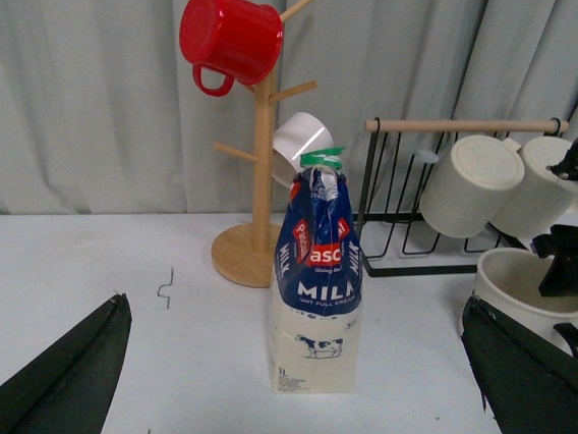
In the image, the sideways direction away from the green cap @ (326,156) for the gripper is left.
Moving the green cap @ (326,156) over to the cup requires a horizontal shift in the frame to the left.
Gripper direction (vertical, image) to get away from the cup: down.
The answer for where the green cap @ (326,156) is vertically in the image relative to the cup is down.
